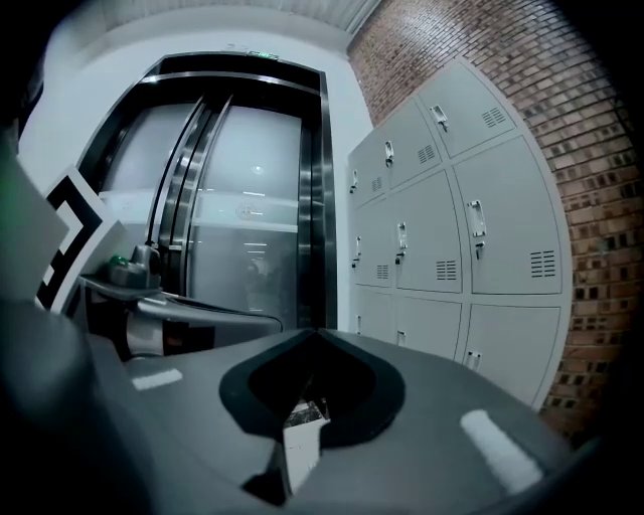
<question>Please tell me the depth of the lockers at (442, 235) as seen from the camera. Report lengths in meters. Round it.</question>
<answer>That's 0.42m.</answer>
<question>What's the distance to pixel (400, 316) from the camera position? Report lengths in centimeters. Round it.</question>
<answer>It's 55cm away.</answer>
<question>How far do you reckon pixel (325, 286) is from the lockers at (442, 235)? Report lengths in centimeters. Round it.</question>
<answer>Approximately 59cm.</answer>
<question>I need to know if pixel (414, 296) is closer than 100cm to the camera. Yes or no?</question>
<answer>yes</answer>
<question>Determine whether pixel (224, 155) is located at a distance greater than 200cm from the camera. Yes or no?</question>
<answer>no</answer>
